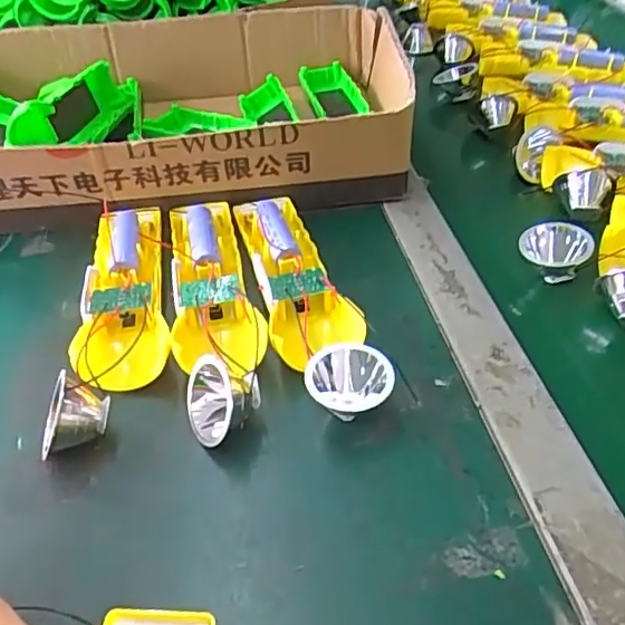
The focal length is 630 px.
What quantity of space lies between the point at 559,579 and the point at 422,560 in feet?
0.188

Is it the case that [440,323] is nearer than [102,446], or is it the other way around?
[102,446]

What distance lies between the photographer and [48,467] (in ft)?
1.026

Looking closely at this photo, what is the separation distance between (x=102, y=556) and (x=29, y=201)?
27.6 centimetres

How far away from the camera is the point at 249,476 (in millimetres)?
311

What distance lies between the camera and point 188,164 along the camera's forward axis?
436 millimetres

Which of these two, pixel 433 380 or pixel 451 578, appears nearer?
pixel 451 578

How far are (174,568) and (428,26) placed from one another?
0.702 metres

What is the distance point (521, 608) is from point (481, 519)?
41 millimetres

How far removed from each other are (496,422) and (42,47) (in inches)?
21.02

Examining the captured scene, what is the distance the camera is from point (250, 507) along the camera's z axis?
29.6 cm

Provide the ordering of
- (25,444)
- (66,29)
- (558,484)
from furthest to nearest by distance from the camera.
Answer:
(66,29) → (25,444) → (558,484)

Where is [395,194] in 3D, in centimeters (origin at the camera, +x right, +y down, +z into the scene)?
(6.3, -8.9, 47.8)

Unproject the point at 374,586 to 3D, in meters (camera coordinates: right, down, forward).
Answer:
(0.026, 0.116, 0.267)

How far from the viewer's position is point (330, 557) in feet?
0.904

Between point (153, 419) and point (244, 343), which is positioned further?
point (244, 343)

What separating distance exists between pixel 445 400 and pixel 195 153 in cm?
23.5

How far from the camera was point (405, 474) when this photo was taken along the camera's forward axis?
307mm

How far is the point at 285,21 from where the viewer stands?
0.597 m

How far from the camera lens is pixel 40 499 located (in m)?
0.300

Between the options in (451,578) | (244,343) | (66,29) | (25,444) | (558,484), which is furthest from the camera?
(66,29)

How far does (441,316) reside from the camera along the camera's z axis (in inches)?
15.46

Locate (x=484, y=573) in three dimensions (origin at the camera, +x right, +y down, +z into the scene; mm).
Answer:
(73, 111, 269)
